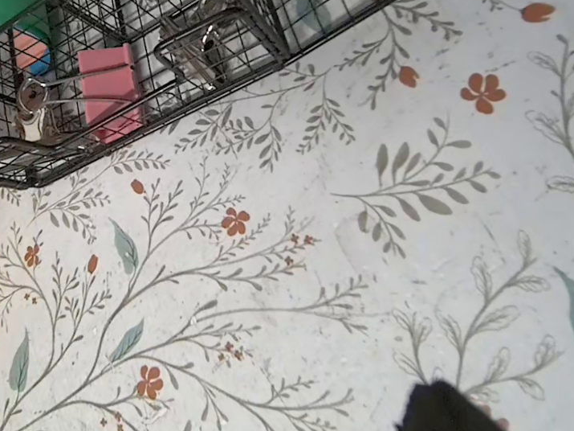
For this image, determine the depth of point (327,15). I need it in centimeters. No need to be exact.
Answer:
29
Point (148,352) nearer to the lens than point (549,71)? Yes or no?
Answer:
No.
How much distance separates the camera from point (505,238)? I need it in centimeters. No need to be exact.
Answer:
26
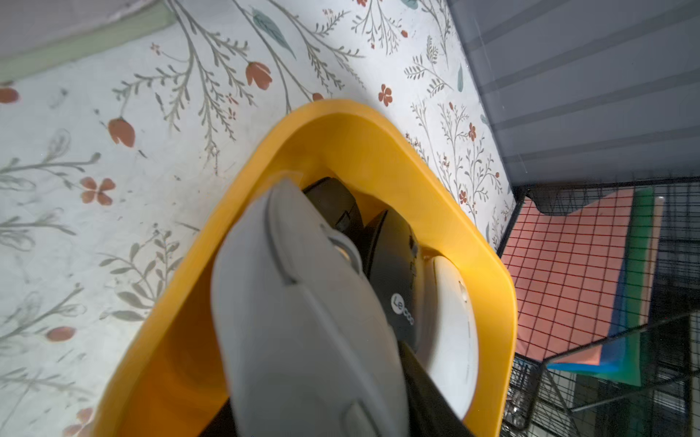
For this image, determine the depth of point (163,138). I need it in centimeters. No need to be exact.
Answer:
12
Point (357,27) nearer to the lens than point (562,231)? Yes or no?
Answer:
Yes.
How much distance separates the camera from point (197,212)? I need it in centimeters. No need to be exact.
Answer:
13
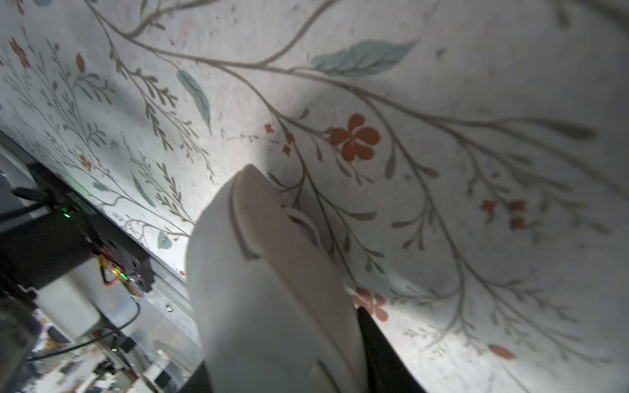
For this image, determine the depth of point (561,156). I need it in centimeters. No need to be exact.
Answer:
5
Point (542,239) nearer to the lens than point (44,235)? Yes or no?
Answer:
Yes.
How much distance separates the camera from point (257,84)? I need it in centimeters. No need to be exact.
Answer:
8
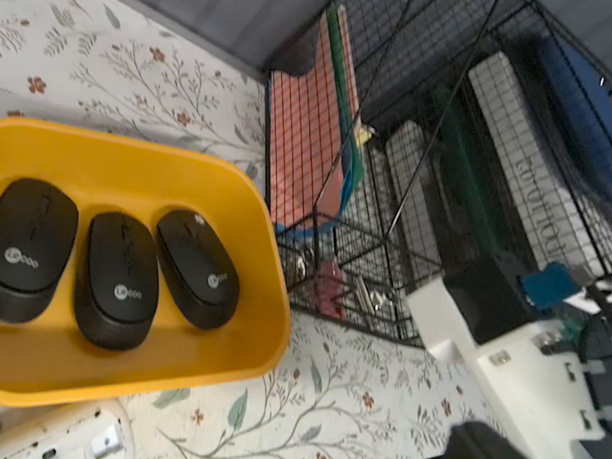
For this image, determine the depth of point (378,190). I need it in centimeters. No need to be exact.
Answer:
66
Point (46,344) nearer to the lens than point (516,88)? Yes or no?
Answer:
Yes.
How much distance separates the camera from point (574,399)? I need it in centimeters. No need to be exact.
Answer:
22
